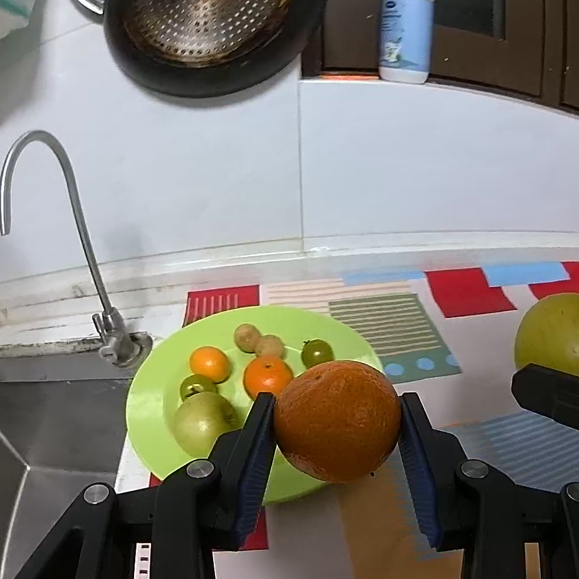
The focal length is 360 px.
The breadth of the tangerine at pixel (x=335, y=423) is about 4 cm.
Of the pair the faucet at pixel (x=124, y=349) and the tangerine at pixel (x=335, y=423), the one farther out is the faucet.
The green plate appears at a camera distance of 27 cm.
